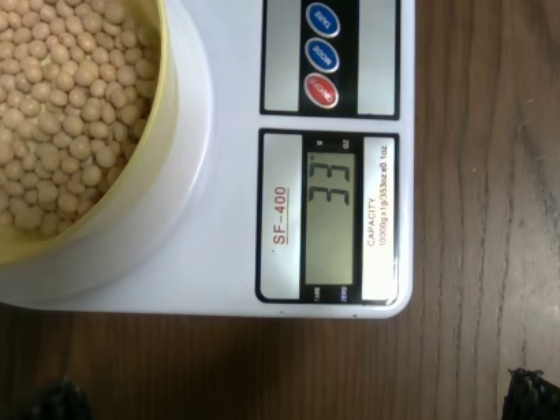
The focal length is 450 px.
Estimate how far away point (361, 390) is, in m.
0.188
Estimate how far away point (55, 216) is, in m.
0.148
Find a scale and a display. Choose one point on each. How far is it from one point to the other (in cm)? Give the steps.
Scale: at (269, 223), depth ~ 17.4 cm
Display: at (329, 166), depth ~ 17.6 cm
Difference across the image ~ 3.3 cm
Depth difference = 17.6 - 17.4 = 0.2 cm
Distance = sqrt(difference across the image**2 + depth difference**2) = sqrt(3.3**2 + 0.2**2) = 3.3 cm
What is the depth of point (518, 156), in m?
0.189
